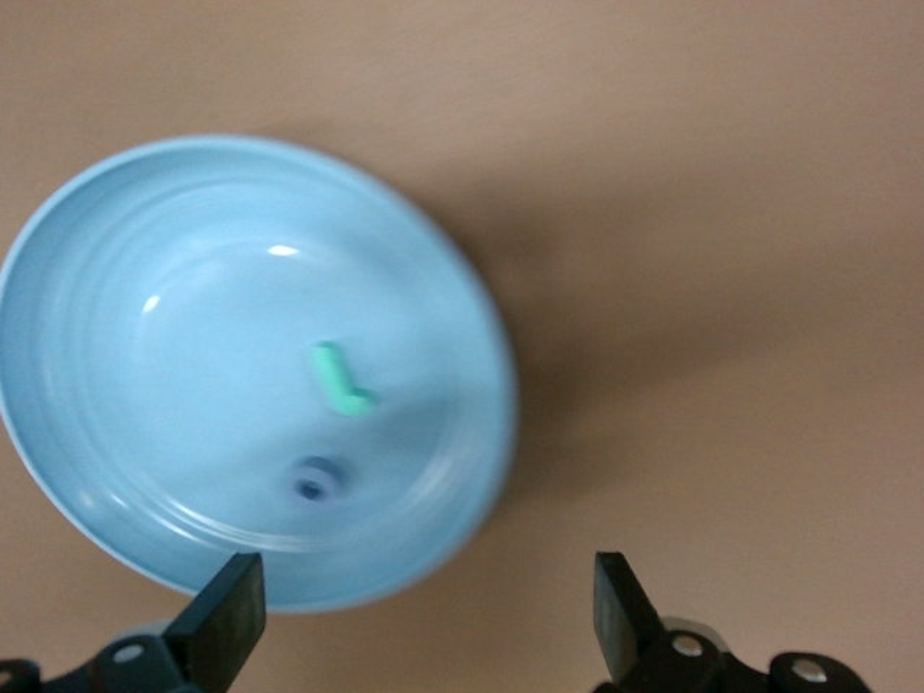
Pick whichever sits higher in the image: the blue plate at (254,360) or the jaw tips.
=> In the image, the blue plate at (254,360) appears higher than the jaw tips.
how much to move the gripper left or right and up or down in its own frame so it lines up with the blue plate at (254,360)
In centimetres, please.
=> Move 7.4 cm left and 5.4 cm up.
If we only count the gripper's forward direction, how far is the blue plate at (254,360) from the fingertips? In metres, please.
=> Around 0.063 m to go.
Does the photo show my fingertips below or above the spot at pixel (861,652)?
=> In the photo, the fingertips are above the spot at pixel (861,652).
